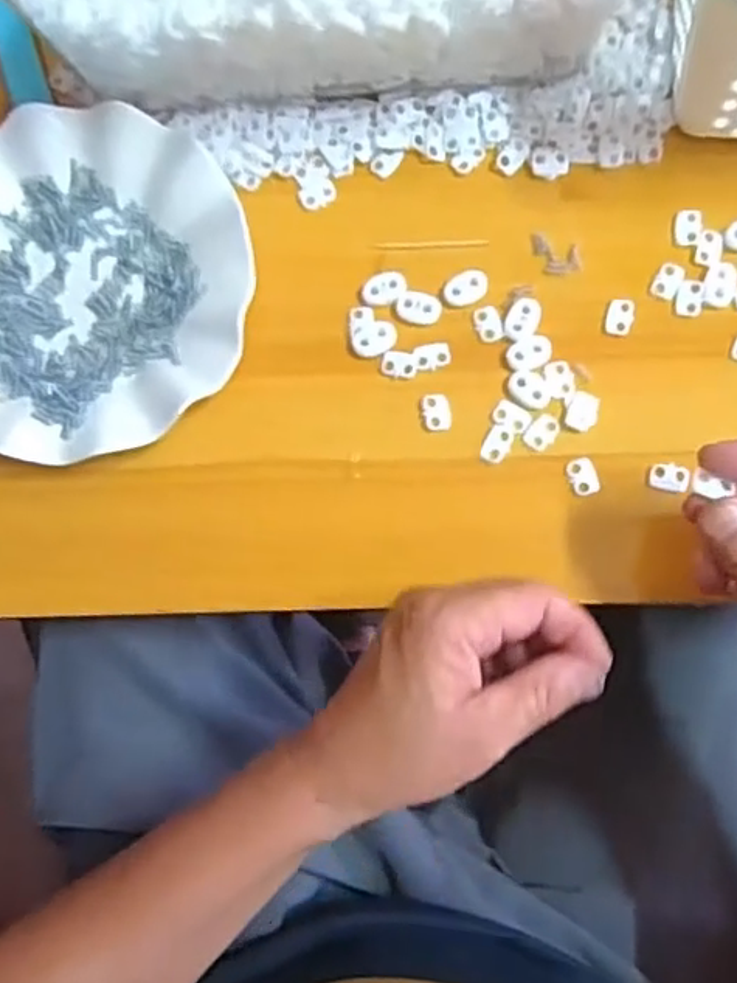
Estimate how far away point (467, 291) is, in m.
0.447
